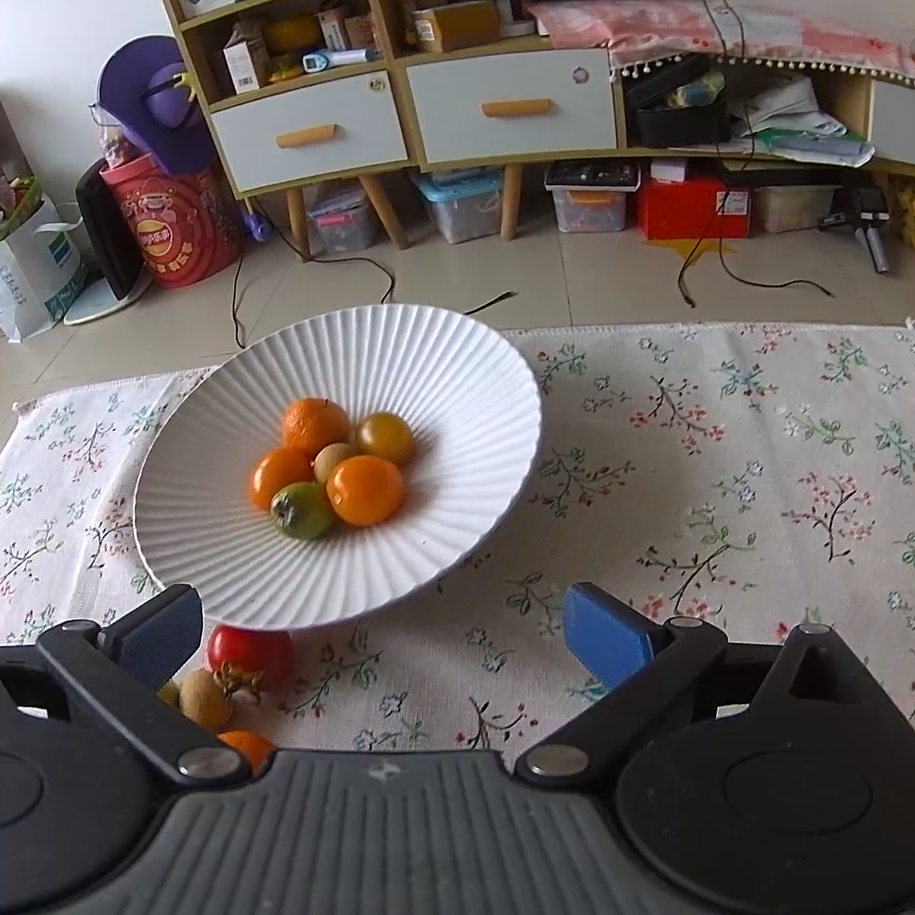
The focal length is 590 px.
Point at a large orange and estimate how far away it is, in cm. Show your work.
Pixel: (314, 423)
Edge pixels: (281, 443), (343, 410)
Apparent span = √((343 − 281)² + (443 − 410)²) = 70 px
Actual span ≈ 3.6 cm
Depth = focal length × actual span ÷ apparent span = 590 × 3.6 ÷ 70 = 30.3 cm
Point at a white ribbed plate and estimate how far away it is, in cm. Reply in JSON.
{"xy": [433, 366], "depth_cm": 31.9}
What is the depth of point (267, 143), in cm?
101.7
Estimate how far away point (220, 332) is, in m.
1.139
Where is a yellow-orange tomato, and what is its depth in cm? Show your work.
Pixel: (367, 488)
Edge pixels: (331, 503), (401, 475)
Apparent span = √((401 − 331)² + (503 − 475)²) = 75 px
Actual span ≈ 3.5 cm
Depth = focal length × actual span ÷ apparent span = 590 × 3.5 ÷ 75 = 27.5 cm
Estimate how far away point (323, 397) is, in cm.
34.2
